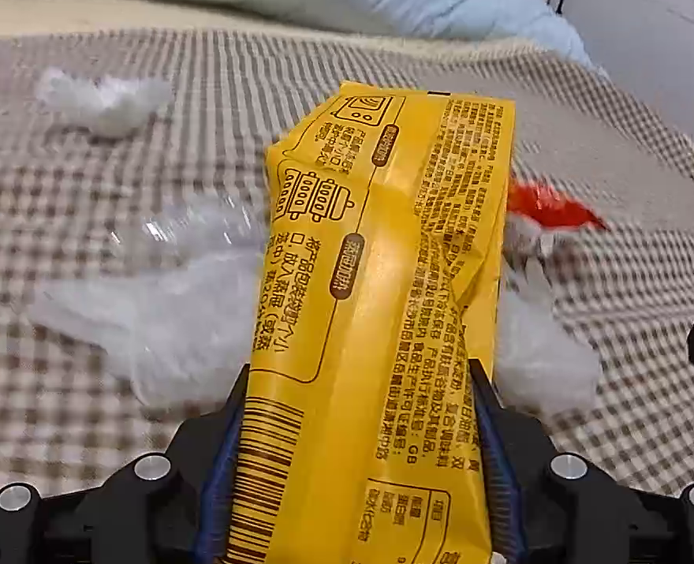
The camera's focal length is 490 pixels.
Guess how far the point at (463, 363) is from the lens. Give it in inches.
About 4.3 in.
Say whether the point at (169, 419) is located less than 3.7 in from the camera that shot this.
No.
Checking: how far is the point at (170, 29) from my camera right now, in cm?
About 51.6 cm.
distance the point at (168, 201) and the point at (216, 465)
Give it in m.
About 0.205 m.
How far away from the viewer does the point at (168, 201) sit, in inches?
About 10.1 in.
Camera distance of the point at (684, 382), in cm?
About 24.4 cm.
